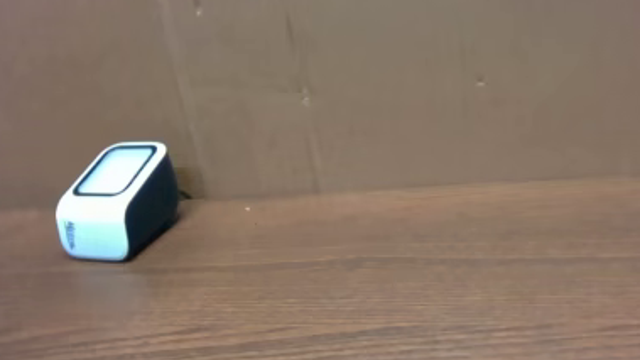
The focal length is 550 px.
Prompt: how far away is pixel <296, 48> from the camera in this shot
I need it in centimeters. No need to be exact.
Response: The estimated depth of pixel <296, 48> from the camera is 60 cm.

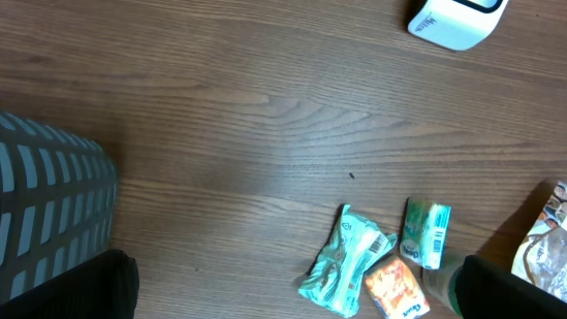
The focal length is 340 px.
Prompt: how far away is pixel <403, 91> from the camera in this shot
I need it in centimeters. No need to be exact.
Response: The estimated depth of pixel <403, 91> from the camera is 43 cm.

